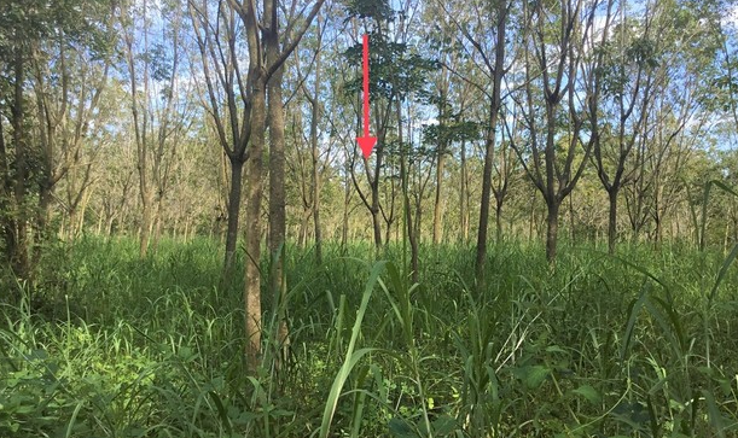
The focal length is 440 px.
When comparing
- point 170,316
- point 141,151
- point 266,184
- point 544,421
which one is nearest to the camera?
point 544,421

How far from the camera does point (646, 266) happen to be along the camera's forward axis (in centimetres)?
519

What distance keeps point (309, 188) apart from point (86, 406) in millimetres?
9639

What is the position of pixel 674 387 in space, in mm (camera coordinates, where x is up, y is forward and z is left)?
(-776, 2013, -1402)

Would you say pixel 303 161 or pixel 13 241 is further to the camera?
pixel 303 161

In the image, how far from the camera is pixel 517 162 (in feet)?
35.7

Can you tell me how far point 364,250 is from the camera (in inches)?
271

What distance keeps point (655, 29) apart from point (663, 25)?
1.18 feet

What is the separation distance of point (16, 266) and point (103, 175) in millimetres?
16098

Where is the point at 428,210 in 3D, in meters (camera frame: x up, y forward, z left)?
(0.38, 20.05, -2.69)

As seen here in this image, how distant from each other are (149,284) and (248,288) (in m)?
2.76

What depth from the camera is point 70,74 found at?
6958 mm

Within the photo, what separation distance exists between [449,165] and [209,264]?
35.3 feet

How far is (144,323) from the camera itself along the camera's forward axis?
3.38m

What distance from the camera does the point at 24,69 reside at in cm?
496

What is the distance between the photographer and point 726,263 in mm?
1145

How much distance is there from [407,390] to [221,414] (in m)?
1.00

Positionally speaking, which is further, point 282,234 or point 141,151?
point 141,151

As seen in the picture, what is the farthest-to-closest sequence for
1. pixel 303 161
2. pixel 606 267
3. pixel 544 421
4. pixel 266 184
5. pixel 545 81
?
pixel 266 184 > pixel 303 161 > pixel 545 81 > pixel 606 267 > pixel 544 421

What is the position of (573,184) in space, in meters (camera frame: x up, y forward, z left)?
(0.41, 5.20, -2.41)

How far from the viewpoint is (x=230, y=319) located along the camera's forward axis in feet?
9.84

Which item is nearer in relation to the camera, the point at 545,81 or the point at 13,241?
the point at 13,241

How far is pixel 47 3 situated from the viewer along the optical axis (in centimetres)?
416
